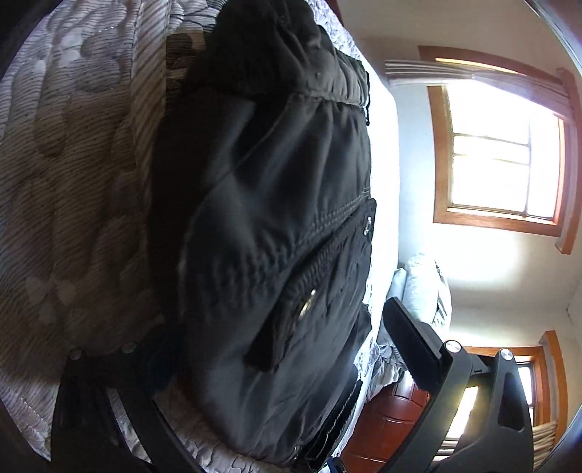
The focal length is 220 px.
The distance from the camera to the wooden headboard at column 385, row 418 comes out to 1153 millimetres.
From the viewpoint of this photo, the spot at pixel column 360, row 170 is 97 millimetres away.
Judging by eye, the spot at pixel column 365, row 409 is 1229 millimetres from the camera.
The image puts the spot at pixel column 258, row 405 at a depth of 79 millimetres.
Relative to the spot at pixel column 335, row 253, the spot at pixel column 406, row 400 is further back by 1151 millimetres.
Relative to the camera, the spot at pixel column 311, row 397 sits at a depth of 187 millimetres.
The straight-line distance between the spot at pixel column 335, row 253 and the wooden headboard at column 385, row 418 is 1842 millimetres.
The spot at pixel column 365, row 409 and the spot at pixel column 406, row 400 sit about 361 millimetres from each other.
